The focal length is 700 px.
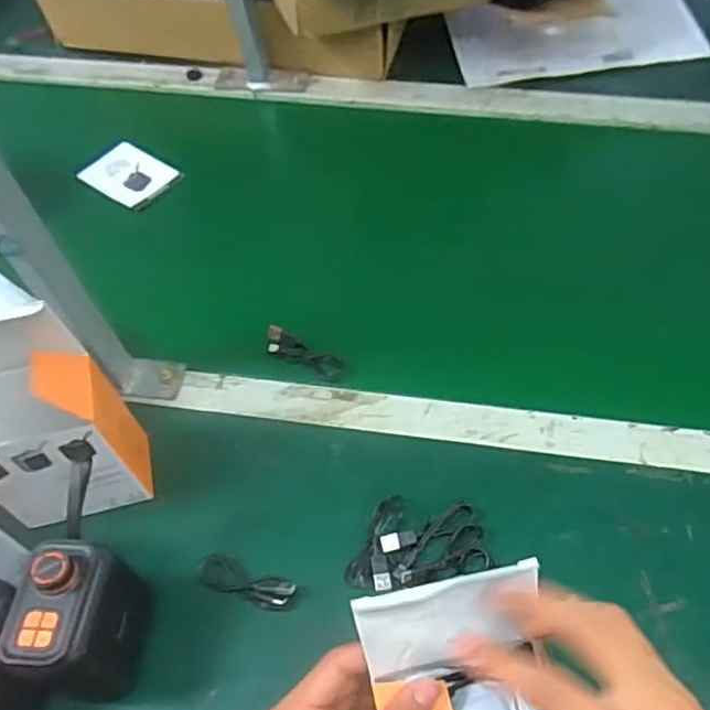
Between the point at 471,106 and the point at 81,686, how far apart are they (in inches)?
28.37

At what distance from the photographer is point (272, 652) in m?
0.48

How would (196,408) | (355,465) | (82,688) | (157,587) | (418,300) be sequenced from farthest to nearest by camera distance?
(418,300) > (196,408) > (355,465) > (157,587) > (82,688)

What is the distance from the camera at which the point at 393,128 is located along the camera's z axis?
889 mm

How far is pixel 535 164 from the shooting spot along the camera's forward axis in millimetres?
891

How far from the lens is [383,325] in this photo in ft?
3.07

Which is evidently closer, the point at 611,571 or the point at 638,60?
the point at 611,571

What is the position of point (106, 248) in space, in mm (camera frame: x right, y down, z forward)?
(-255, -101, 800)

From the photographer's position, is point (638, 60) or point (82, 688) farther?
point (638, 60)

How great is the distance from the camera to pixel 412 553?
0.51 m

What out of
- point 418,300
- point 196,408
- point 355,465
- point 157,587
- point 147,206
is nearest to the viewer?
point 157,587

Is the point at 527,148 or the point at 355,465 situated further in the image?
the point at 527,148

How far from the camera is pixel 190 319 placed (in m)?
0.87

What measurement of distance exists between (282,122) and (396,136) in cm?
13.3

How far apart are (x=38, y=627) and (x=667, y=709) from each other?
1.172ft

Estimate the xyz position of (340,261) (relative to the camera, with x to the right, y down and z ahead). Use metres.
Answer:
(-0.014, -0.107, 0.921)

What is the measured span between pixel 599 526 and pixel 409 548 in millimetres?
149

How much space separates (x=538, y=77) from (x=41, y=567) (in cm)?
75.6

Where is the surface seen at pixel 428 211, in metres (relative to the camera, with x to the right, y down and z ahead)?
(0.094, -0.167, 0.902)

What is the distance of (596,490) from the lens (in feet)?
1.76

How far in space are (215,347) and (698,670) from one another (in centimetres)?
64.5

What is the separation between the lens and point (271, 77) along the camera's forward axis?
905 millimetres

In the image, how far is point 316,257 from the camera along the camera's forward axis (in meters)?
0.92
